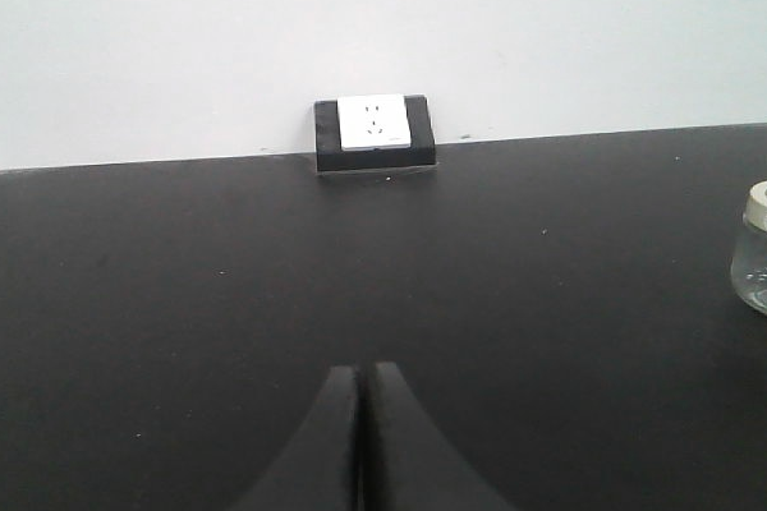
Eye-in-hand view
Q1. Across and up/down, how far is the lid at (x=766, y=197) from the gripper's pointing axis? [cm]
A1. Move 26.8 centimeters right and 5.0 centimeters down.

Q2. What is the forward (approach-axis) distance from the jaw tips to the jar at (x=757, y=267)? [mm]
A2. Looks like 287 millimeters.

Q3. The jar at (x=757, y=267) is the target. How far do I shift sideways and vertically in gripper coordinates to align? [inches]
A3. Move the gripper 10.5 inches right and 3.8 inches down.

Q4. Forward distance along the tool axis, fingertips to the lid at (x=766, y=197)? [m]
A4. Approximately 0.296 meters.

